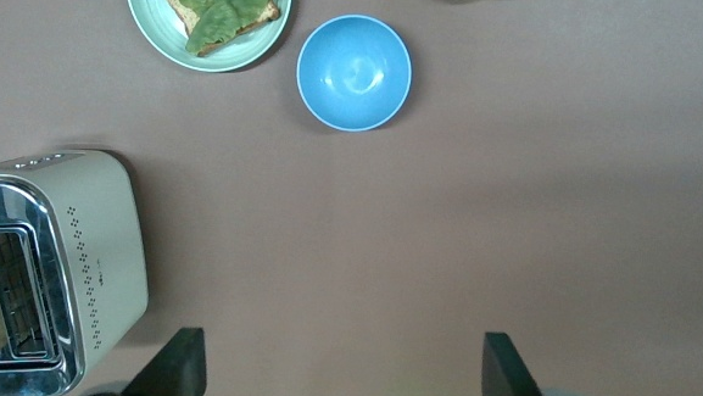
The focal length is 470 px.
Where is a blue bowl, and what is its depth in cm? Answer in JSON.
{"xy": [355, 61], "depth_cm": 60.1}
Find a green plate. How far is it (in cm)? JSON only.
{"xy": [155, 16], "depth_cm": 57.9}
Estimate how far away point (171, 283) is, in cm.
67.0
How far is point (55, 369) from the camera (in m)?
0.51
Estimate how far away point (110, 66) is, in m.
0.60
